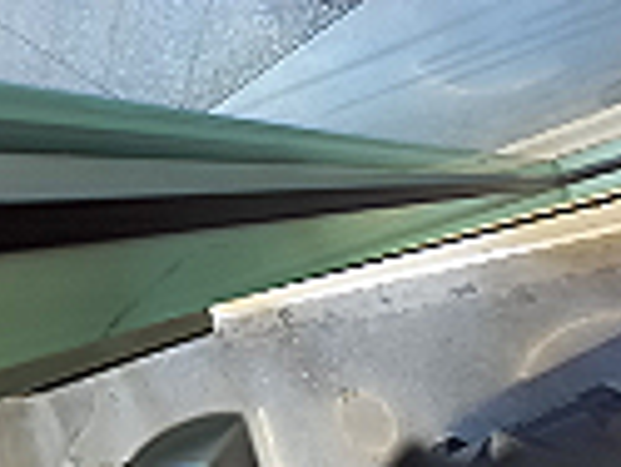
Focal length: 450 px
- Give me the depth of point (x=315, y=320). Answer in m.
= 1.271
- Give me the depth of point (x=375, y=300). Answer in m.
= 1.157
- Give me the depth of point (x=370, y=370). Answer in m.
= 1.181
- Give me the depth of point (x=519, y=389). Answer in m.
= 0.964
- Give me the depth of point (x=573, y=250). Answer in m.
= 0.892
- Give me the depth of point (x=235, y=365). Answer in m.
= 1.474
